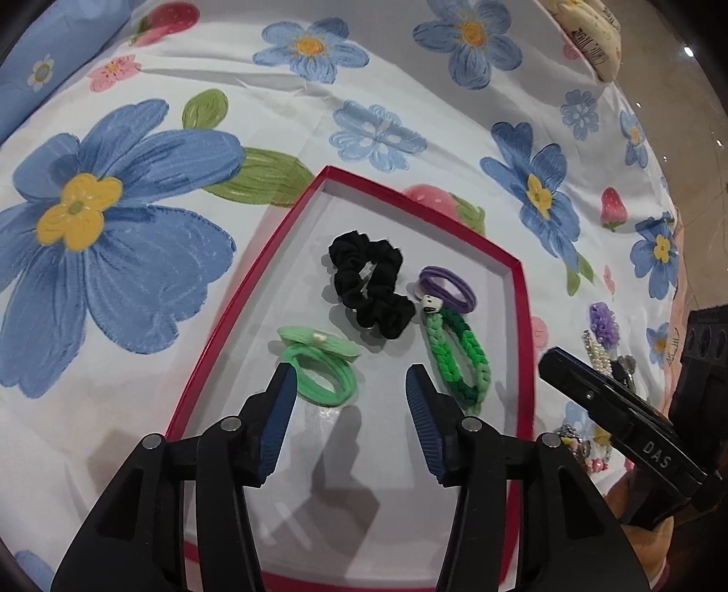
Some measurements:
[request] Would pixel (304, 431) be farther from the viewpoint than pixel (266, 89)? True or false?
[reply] false
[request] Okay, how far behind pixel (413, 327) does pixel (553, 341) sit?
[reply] Roughly 2.1in farther from the camera.
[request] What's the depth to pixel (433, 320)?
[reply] The camera is 7.8in from pixel (433, 320).
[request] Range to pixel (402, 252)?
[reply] Close to 9.1in.
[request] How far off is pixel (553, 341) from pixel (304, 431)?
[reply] About 10.9in apart.
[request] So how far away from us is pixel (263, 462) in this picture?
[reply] About 2.7in.
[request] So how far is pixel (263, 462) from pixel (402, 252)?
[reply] About 7.7in apart.
